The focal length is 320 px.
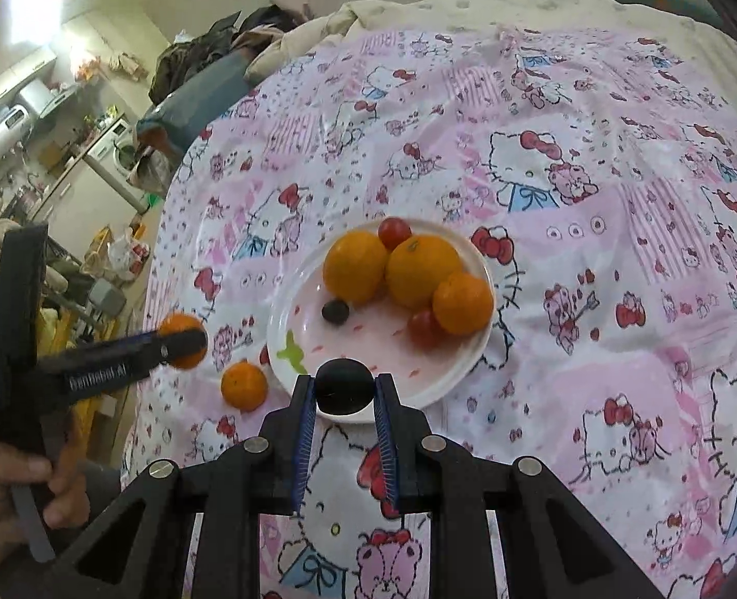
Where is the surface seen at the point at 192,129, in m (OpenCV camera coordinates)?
(-0.323, -0.323, 0.470)

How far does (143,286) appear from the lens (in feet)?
4.86

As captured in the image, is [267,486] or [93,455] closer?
[267,486]

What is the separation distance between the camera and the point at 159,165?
2.244ft

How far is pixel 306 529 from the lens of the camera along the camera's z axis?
0.19m

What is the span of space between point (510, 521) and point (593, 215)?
0.27 m

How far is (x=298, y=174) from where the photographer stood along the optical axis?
1.417ft

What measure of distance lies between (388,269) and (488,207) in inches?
4.85

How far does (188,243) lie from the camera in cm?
44.1

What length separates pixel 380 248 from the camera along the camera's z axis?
0.27 m

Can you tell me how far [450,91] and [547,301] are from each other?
34.6cm

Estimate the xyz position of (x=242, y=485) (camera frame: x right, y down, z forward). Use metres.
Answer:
(-0.028, 0.043, 0.060)

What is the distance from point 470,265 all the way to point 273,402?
0.676ft

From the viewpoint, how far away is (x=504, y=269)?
246mm

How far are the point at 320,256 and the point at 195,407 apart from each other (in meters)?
0.20

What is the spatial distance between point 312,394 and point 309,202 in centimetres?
30.7

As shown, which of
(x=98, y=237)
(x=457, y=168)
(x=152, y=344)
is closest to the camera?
(x=152, y=344)

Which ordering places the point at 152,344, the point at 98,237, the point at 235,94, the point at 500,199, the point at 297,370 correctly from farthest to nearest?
the point at 98,237
the point at 235,94
the point at 500,199
the point at 297,370
the point at 152,344

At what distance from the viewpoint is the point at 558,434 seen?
0.17 meters

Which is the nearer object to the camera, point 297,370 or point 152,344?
point 152,344

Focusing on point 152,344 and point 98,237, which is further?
point 98,237

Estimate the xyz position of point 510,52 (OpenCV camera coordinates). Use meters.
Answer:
(0.235, -0.391, 0.357)

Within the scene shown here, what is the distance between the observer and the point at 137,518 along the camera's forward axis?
4.4 cm
